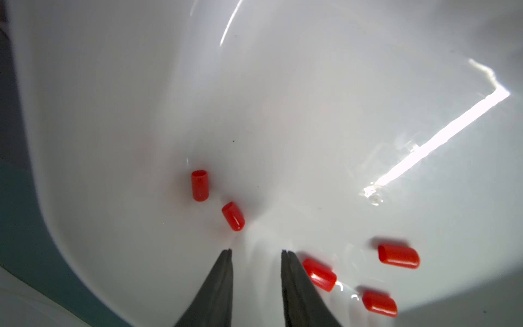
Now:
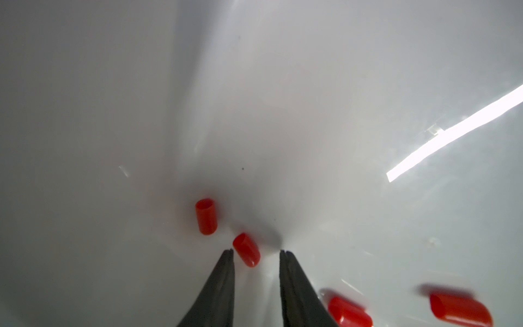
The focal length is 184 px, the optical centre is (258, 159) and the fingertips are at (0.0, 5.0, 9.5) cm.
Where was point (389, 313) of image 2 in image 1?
[350, 270]
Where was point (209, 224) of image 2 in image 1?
[202, 190]
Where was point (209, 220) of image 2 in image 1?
[202, 186]
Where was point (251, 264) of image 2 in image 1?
[236, 228]
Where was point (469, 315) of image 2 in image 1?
[404, 258]
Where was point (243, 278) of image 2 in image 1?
[229, 243]
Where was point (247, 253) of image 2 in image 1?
[233, 219]
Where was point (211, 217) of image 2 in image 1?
[204, 184]
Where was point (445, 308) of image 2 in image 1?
[387, 254]
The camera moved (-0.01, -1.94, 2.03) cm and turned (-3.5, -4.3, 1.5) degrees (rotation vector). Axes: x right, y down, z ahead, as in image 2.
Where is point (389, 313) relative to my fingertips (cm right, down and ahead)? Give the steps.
Same point in image 1: (350, 270)
Lens distortion: small
With the camera's turn undone = (350, 270) rotated by (3.5, 4.3, -1.5) degrees = (367, 257)
Parallax in y = 257 - 313 = -56 px
Pixels from centre = 257 - 159 = 98 px
Depth = (focal length * move down - pixels from centre * move ahead) / parallax = (184 * (-1.94) - 98 * 2.03) / (-56) = (-356.96 - 198.94) / (-56) = -555.9 / (-56) = 9.9 cm
Right of the camera: about 7.1 cm
Down from the camera: about 7.9 cm
Offset = (right, down, depth) - fingertips = (7.1, 7.9, 9.9) - (0.0, 5.0, 9.5) = (7.1, 2.9, 0.4) cm
Between the fingers? no
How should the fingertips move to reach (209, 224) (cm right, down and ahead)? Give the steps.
Same point in image 1: (202, 190)
Lens distortion: small
With the camera's turn undone = (202, 190) rotated by (3.5, 4.3, -1.5) degrees = (218, 179)
Parallax in y = 179 - 224 = -45 px
Pixels from centre = 179 - 159 = 20 px
Depth = (focal length * move down - pixels from centre * move ahead) / parallax = (184 * (-1.94) - 20 * 2.03) / (-45) = (-356.96 - 40.6) / (-45) = -397.56 / (-45) = 8.8 cm
Right of the camera: about -2.4 cm
Down from the camera: about 2.9 cm
Offset = (right, down, depth) - fingertips = (-2.4, 2.9, 8.8) - (0.0, 5.0, 9.5) = (-2.4, -2.1, -0.7) cm
Between the fingers? no
